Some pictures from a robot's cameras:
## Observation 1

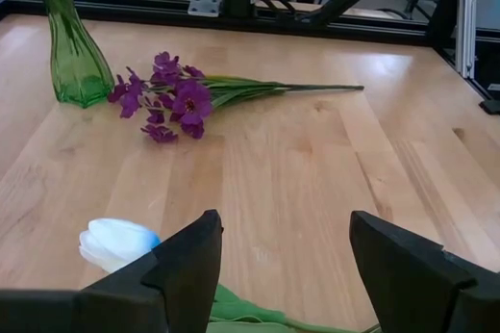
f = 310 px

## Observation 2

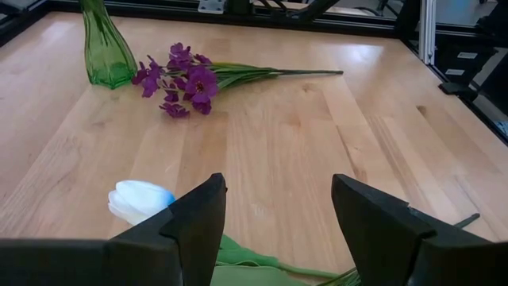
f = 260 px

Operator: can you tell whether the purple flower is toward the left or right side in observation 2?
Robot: left
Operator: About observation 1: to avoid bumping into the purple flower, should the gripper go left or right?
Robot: right
